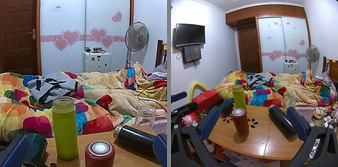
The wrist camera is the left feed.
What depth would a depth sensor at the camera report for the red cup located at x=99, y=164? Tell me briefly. 26.0 cm from the camera.
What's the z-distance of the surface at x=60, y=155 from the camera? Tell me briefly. About 40.2 cm.
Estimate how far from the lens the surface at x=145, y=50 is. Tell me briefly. Roughly 212.7 cm.
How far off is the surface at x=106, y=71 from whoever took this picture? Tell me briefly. Around 207.8 cm.
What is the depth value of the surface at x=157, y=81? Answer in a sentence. It's 97.0 cm away.
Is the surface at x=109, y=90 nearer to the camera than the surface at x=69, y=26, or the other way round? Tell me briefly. Should be the surface at x=109, y=90.
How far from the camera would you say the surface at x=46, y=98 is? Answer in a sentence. It's about 91.1 cm away.
